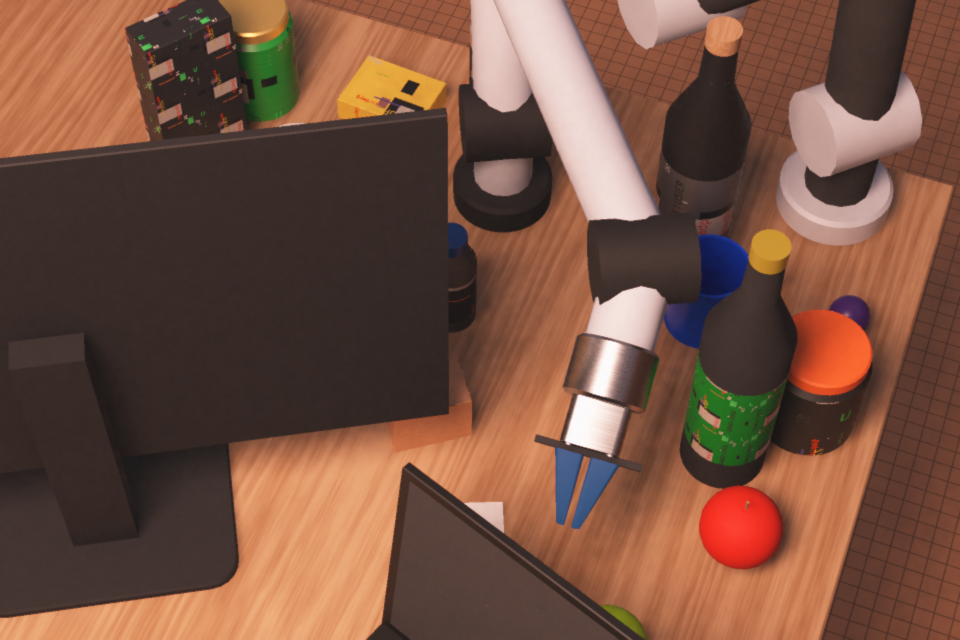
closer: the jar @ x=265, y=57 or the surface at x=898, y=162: The jar @ x=265, y=57
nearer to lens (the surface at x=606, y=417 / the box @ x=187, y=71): The surface at x=606, y=417
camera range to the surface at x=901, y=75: 1.62 metres
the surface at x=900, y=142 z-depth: 1.62 metres
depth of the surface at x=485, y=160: 1.64 metres
